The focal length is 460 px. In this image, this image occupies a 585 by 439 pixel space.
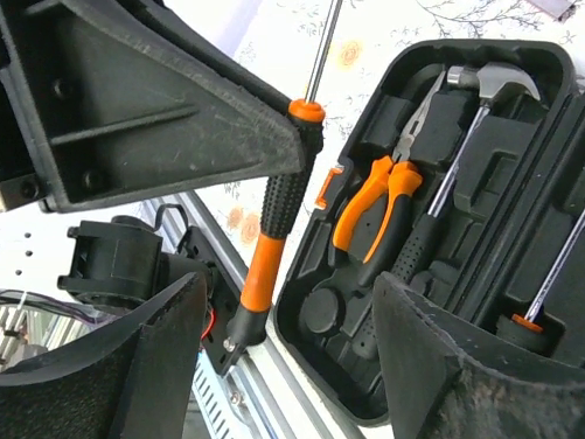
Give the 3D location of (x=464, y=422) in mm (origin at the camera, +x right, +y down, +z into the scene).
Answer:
(26, 31, 69)

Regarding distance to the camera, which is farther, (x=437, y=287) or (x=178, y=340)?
(x=437, y=287)

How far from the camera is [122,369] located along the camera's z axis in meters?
0.076

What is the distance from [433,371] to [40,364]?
0.224 ft

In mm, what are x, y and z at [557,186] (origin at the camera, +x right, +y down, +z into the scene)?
(137, -17, 236)

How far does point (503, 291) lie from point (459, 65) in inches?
6.18

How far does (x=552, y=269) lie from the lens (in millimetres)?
228

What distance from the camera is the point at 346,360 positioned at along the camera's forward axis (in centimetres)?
33.3

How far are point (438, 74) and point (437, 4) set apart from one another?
7.8 centimetres

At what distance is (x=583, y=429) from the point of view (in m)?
0.046

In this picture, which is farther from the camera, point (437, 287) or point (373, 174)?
point (373, 174)

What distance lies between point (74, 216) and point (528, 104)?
1.281 ft

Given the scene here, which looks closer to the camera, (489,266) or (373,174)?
(489,266)

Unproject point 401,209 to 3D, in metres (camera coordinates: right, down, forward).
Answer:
(0.074, -0.007, 0.312)

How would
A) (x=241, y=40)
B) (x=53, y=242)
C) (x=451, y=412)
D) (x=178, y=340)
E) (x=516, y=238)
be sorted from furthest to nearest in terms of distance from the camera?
(x=241, y=40) > (x=53, y=242) > (x=516, y=238) > (x=178, y=340) > (x=451, y=412)

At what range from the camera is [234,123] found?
0.432 ft

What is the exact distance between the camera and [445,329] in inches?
3.71

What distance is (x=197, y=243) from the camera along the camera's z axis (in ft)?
1.745

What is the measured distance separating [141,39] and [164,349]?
85 millimetres

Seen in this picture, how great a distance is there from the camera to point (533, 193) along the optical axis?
0.783ft

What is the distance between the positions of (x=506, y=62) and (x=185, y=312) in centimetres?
26.1

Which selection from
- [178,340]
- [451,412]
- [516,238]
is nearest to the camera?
[451,412]

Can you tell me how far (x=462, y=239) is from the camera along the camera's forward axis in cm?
28.8
